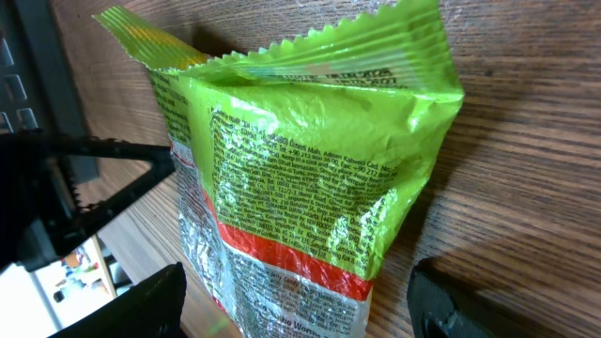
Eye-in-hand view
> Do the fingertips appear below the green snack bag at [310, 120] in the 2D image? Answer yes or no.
yes
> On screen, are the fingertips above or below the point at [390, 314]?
above
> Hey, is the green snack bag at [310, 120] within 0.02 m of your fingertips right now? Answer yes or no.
no
